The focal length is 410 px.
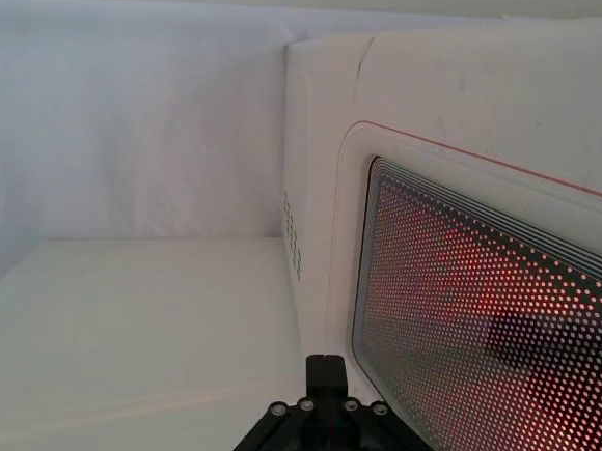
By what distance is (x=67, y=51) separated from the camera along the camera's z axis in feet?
1.526

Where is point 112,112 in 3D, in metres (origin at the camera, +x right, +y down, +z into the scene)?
(-0.229, -0.138, 0.496)

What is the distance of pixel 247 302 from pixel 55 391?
0.188 meters

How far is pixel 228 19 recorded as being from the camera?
0.470 meters

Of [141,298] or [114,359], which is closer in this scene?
[114,359]

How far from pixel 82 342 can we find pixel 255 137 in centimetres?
30.2

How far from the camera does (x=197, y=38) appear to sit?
0.473 metres

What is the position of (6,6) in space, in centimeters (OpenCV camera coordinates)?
(-32.4, -24.1, 44.6)

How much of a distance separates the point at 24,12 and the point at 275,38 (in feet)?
0.915

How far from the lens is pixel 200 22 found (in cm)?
46.7

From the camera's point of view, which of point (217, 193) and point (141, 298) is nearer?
point (141, 298)

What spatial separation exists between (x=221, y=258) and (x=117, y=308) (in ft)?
0.466

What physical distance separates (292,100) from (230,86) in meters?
0.091

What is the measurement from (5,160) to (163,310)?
293 mm

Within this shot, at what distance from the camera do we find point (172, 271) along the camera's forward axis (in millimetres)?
488

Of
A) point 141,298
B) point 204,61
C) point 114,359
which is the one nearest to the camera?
point 114,359

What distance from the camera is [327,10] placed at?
19.08 inches

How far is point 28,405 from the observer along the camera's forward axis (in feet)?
1.004

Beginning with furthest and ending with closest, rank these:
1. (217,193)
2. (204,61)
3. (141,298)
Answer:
(217,193)
(204,61)
(141,298)

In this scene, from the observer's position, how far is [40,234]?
21.33 inches

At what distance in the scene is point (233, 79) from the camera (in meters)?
0.494

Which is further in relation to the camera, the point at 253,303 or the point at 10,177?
the point at 10,177

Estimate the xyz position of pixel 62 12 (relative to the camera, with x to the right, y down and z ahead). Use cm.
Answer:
(-26.6, -23.8, 45.1)
